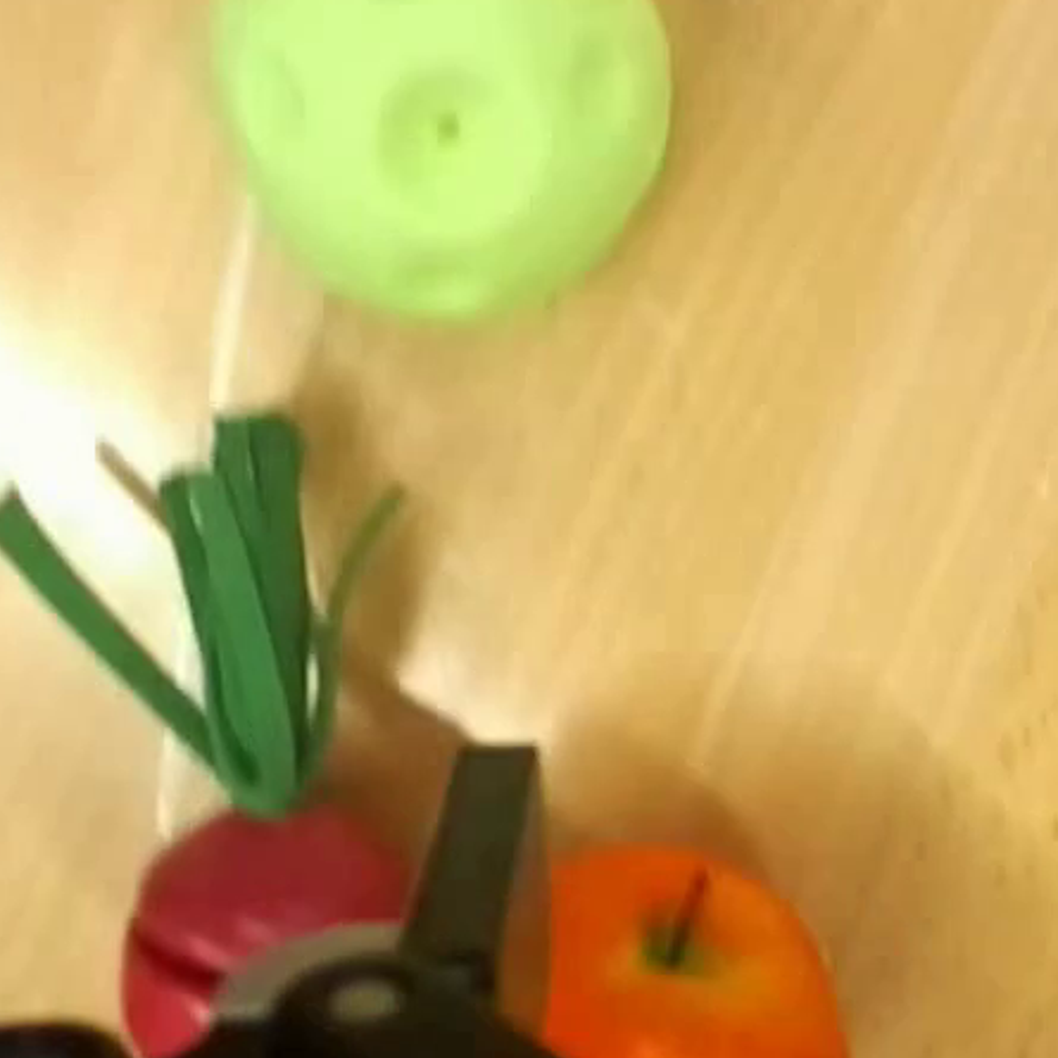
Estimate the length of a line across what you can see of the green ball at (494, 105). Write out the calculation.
Physical size ≈ 6.2 cm
Endpoints: (227, 105), (669, 105)
Size in the image = 669 − 227 = 442 px
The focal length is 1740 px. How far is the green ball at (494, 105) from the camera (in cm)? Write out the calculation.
Distance from the camera = focal length × physical size / size in the image = 1740 × 6.2 / 442 = 24.4 cm
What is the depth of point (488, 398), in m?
0.300
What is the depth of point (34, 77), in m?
0.294
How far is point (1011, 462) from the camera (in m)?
0.291
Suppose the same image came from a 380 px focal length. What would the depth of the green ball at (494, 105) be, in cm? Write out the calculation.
Distance from the camera = focal length × physical size / size in the image = 380 × 6.2 / 442 = 5.3 cm
